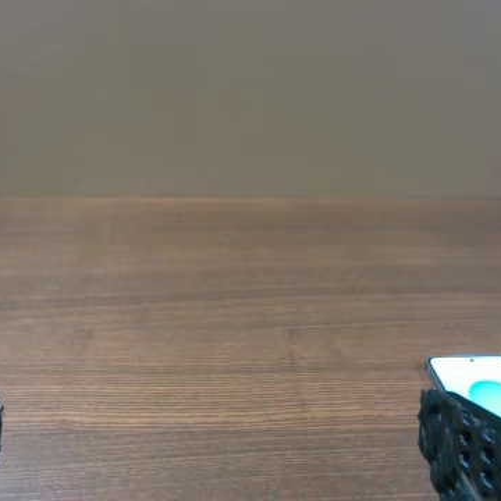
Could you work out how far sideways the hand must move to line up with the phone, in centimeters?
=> right by 19.7 centimetres
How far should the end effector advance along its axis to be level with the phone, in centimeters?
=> 18.5 centimetres
